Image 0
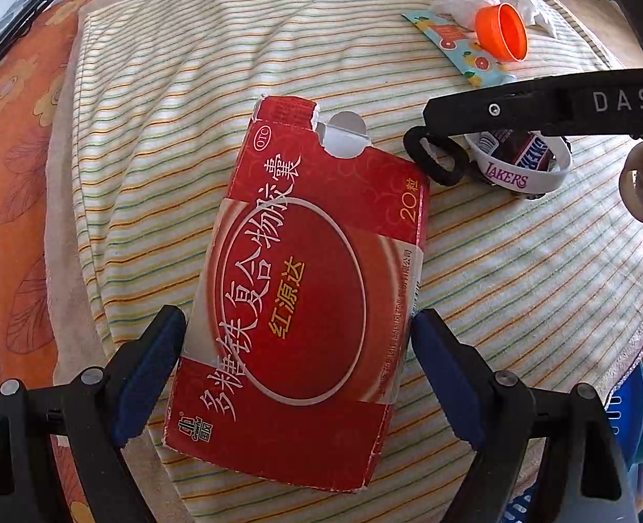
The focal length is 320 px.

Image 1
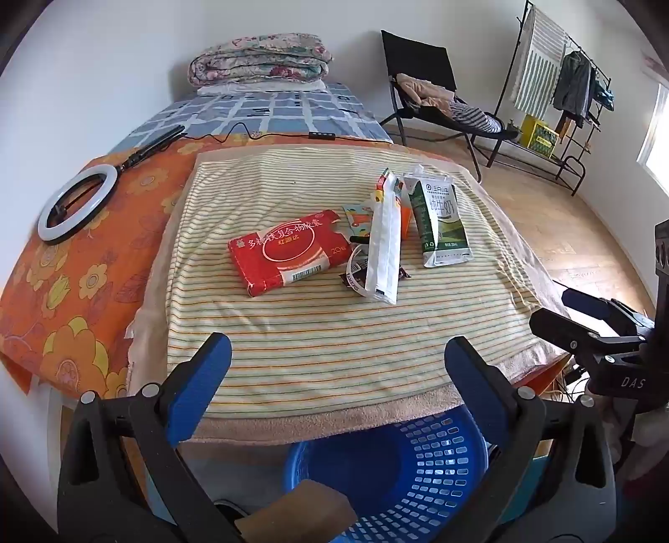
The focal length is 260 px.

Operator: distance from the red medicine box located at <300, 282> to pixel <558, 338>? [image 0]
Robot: 13.6 centimetres
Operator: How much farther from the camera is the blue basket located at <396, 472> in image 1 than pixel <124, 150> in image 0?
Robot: 24.1 centimetres
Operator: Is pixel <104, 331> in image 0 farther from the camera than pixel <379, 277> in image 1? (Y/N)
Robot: N
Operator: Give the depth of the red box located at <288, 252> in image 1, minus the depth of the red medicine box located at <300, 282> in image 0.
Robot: 18.4 centimetres
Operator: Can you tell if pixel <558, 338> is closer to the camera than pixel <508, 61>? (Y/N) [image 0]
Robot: Y
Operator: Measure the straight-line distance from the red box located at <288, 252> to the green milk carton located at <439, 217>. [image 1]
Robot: 22.1 centimetres
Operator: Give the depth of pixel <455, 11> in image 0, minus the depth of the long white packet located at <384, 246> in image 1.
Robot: -11.1 centimetres
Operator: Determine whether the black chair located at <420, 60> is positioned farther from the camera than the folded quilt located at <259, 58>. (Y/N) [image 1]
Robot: Y
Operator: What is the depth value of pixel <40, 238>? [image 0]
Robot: 14.1 centimetres
